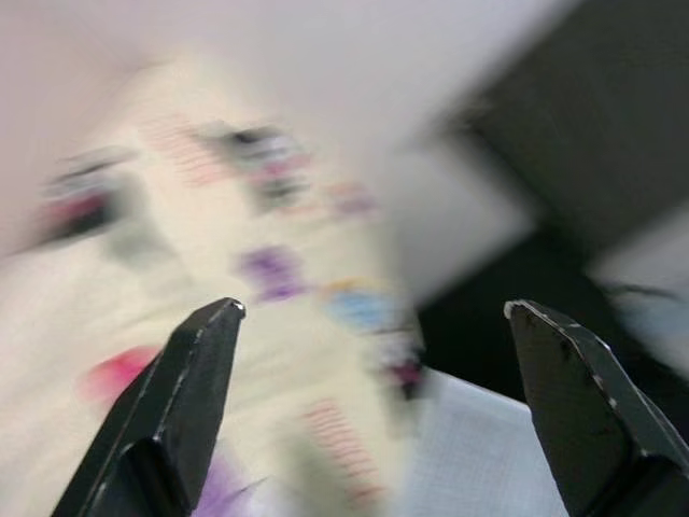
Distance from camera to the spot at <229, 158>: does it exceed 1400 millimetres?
no
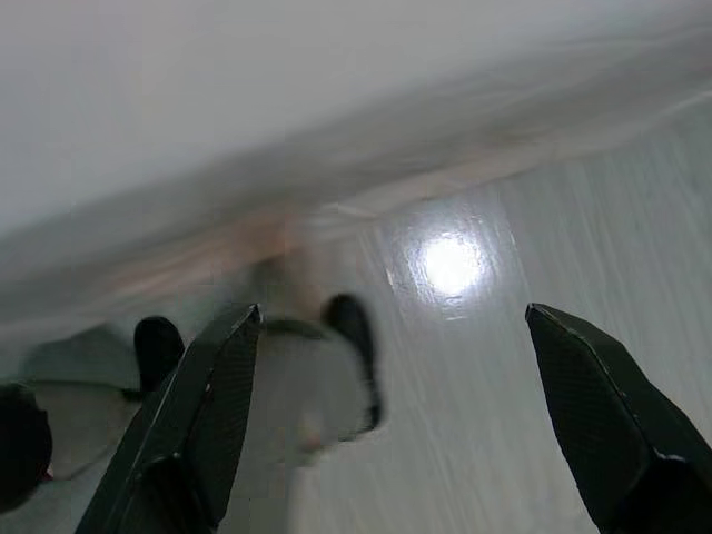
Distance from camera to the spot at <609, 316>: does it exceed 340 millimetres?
yes
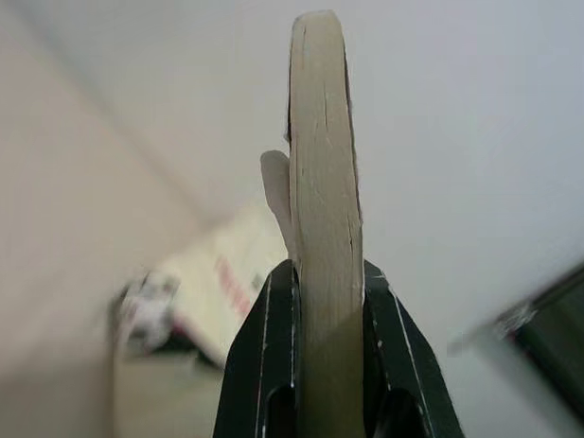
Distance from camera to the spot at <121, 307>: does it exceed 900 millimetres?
no
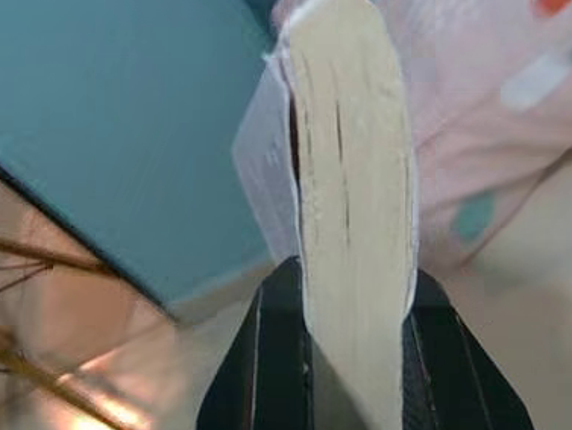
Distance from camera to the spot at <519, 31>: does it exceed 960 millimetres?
no
